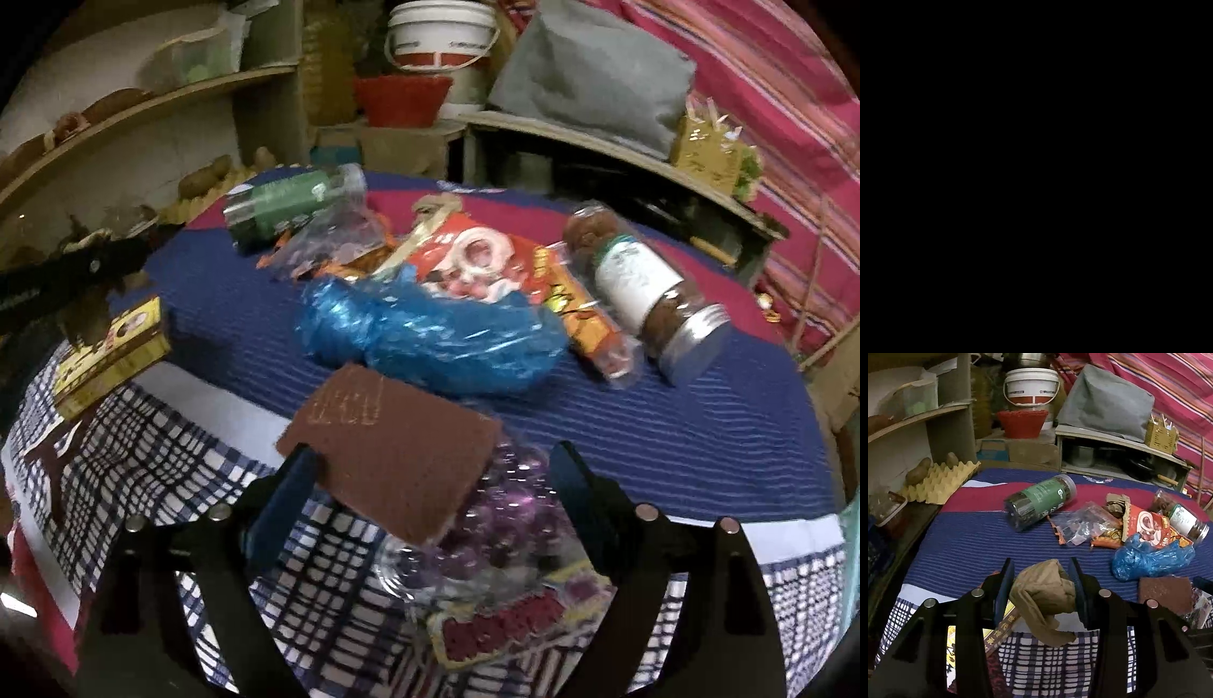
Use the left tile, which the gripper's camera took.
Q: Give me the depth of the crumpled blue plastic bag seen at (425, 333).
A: 139 mm
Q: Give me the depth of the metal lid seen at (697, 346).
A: 136 mm
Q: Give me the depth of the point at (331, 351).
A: 158 mm
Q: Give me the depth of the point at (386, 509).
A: 99 mm
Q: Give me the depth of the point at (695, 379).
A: 165 mm
